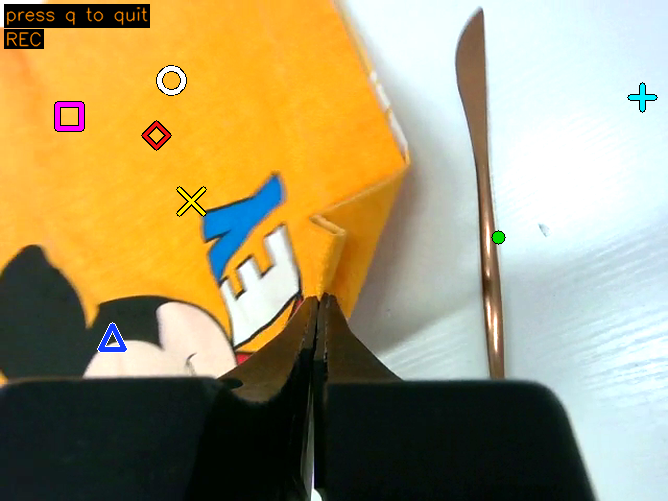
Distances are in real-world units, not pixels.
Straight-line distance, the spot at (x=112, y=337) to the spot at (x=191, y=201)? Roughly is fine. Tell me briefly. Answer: About 5 inches, straight-line.
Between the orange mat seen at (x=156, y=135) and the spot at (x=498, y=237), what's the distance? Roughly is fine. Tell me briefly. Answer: My estimate is 10 inches.
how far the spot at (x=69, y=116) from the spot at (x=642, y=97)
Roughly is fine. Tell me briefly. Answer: Roughly 16 inches in a straight line.
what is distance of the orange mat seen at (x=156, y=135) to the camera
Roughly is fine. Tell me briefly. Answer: It's about 12 inches away.
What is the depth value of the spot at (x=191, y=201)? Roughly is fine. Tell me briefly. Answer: I'd say 11 inches.
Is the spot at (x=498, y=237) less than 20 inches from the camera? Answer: yes
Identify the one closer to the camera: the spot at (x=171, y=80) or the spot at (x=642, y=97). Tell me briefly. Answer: The closer one is the spot at (x=642, y=97).
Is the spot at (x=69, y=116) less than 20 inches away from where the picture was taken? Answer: yes
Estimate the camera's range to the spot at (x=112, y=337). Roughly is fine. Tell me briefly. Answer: Around 13 inches.
